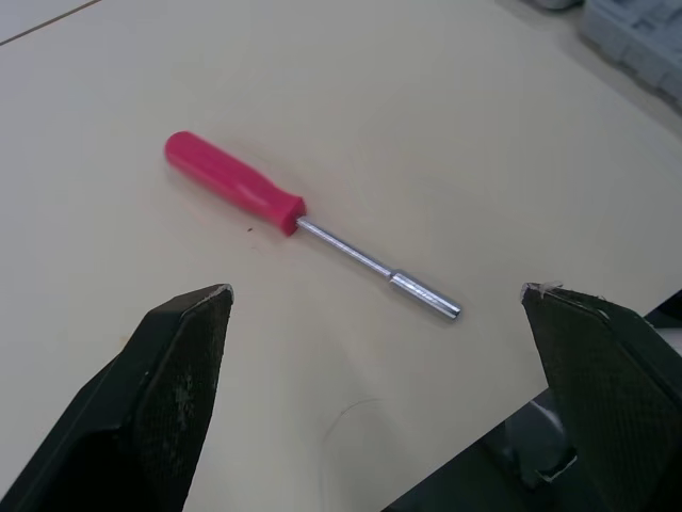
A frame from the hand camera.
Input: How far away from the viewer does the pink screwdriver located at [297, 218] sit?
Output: 210 mm
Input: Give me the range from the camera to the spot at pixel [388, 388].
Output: 181 mm
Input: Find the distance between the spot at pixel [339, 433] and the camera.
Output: 176 mm
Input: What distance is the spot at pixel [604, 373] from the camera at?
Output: 70 mm
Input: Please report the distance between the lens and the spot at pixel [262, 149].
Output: 243 mm
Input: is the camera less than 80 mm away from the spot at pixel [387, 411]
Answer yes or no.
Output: no
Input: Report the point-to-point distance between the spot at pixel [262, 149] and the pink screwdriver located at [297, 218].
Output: 59 mm
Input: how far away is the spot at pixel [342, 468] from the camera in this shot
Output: 170 mm
